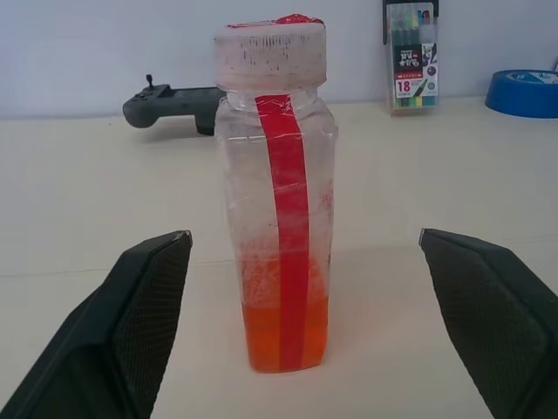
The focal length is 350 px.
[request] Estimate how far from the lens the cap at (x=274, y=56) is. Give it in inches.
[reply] 4.2in
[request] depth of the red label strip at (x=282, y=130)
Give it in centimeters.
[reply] 11.3cm
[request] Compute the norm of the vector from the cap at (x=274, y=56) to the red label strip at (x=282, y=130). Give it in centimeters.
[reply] 2.3cm
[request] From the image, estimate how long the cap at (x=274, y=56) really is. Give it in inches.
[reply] 1.4in
